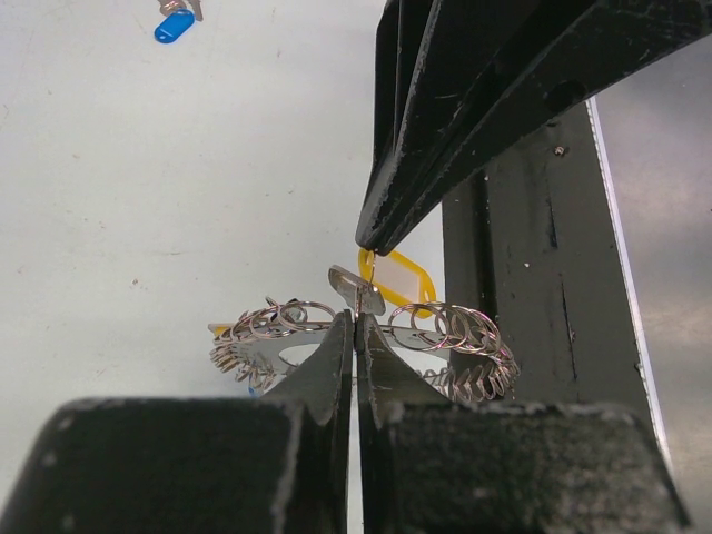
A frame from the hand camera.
What is the direct line distance between the spot at pixel [689, 209] and the spot at pixel [564, 296]? Report lengths in cm.
Answer:
around 17.1 cm
What's the distance between the spot at pixel [308, 51] and the spot at pixel [129, 77]? Report lengths in cm.
Answer:
around 17.5 cm
From the camera's viewpoint, is the spot at pixel [42, 139] closer in than the spot at pixel [308, 51]?
Answer:
yes
Can you tell me which is farther away, the spot at pixel [129, 77] or the spot at pixel [663, 357]?
Answer:
the spot at pixel [129, 77]
Tell me the distance from the viewpoint to the spot at pixel [689, 209]. Report lengths in cm.
Answer:
around 41.3 cm
Depth reading at the spot at pixel [472, 211]? Report lengths in cm.
Answer:
around 39.9 cm
Guess how far the spot at pixel [564, 296] is from the lens. Report lengths in cm.
Answer:
around 36.5 cm
